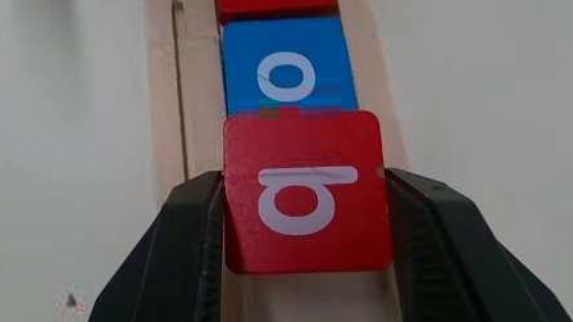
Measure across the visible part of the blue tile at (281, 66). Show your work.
Actual size ≈ 2.8 cm
Edge pixels: (224, 70), (349, 62)
Apparent size = √((349 − 224)² + (70 − 62)²) = 125 px
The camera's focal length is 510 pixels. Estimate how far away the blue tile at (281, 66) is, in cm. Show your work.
Depth = focal length × actual size / apparent size = 510 × 2.8 / 125 = 11.4 cm
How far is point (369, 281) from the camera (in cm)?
10.2
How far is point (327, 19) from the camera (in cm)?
11.7
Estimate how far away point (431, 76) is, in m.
0.132
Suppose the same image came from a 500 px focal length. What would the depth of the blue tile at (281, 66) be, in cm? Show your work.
Depth = focal length × actual size / apparent size = 500 × 2.8 / 125 = 11.2 cm
